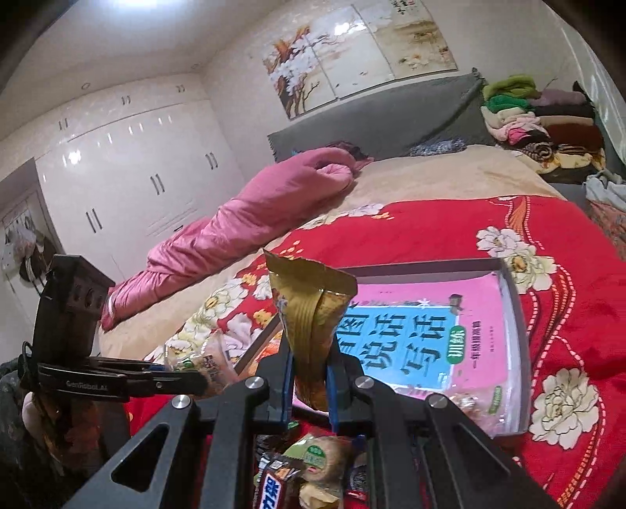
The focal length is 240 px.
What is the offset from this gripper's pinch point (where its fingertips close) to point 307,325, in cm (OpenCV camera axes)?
(-0.2, -1.7, -3.8)

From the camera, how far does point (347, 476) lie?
0.133m

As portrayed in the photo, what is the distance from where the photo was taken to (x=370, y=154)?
1827mm

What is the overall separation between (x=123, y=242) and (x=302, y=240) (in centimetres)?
209.3

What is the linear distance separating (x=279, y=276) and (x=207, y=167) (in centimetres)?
295.1

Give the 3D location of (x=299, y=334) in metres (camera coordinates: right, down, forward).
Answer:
(-0.005, 0.024, 0.093)

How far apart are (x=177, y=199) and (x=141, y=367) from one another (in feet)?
8.321

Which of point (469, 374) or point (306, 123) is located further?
point (306, 123)

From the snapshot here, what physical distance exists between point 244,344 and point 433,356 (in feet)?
0.944

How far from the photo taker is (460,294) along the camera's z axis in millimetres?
259

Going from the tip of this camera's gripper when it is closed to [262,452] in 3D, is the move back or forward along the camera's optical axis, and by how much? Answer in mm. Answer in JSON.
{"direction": "forward", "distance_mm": 40}

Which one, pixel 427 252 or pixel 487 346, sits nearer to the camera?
pixel 487 346

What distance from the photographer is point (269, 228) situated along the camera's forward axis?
2.732 feet

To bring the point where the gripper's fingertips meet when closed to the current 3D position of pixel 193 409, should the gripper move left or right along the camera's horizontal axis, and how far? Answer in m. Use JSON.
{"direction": "left", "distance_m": 0.039}

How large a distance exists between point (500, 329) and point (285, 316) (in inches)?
9.13

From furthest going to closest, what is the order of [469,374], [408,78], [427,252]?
[408,78] → [427,252] → [469,374]

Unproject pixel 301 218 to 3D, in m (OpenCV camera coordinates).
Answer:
(-0.034, -0.210, 0.897)

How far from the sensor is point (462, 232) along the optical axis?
38.4 cm

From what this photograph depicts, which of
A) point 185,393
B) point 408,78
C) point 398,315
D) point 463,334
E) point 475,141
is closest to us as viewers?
point 185,393

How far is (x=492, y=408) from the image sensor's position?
0.109 m

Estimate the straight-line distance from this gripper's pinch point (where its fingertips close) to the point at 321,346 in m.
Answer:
0.037

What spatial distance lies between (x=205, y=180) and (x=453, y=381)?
290.3 centimetres

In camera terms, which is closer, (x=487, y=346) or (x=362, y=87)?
(x=487, y=346)

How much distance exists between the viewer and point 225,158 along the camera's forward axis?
2.653 m

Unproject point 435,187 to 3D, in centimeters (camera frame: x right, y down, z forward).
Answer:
(42.3, -29.2, 69.8)

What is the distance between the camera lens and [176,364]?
0.172 m

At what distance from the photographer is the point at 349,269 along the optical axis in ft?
1.224
